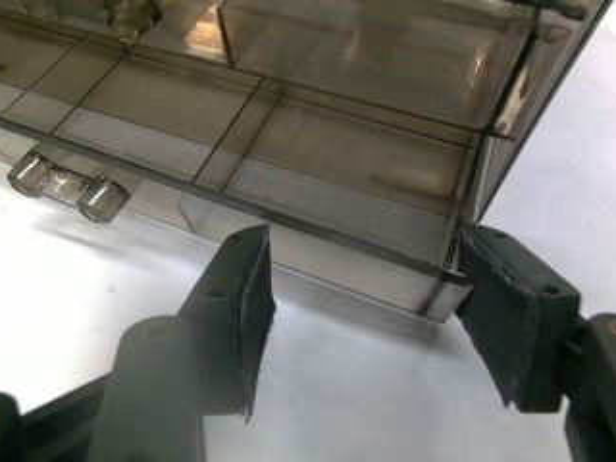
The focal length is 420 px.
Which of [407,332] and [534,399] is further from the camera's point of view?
[407,332]

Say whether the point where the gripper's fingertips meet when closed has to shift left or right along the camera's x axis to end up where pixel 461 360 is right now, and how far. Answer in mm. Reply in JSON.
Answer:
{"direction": "right", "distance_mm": 28}

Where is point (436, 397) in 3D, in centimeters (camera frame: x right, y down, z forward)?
(3.3, 4.3, 10.7)

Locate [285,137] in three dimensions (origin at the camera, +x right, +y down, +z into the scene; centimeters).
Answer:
(-0.7, -3.2, 14.5)

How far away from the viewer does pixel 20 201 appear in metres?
0.145

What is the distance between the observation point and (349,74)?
9.1 centimetres

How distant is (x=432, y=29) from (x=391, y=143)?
0.055 m

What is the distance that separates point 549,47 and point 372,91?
0.117 feet

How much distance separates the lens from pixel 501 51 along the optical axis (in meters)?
0.085

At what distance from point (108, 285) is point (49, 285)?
0.018 metres

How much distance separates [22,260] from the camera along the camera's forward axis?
0.438ft

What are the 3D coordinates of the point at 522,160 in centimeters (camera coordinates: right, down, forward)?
(7.6, -2.5, 14.5)

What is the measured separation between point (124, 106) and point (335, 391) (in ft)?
0.411

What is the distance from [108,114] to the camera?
0.155 m

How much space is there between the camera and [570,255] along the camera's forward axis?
0.414 feet

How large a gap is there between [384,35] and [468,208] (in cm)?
5.4

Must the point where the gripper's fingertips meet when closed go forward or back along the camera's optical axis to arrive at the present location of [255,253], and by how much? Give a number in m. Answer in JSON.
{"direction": "back", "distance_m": 0.028}

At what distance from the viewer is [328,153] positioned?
140 millimetres

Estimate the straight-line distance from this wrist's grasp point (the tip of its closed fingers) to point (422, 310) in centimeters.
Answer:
2.2

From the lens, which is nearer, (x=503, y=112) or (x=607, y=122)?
(x=503, y=112)

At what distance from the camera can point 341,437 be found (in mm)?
104

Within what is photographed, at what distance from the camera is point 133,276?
12.9 centimetres

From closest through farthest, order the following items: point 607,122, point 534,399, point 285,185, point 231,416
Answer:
1. point 534,399
2. point 231,416
3. point 285,185
4. point 607,122

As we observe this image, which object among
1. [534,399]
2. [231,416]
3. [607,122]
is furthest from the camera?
[607,122]

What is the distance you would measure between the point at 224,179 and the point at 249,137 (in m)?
0.020

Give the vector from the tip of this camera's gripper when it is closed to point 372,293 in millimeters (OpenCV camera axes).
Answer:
(4, 9, 2)

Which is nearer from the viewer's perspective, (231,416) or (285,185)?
(231,416)
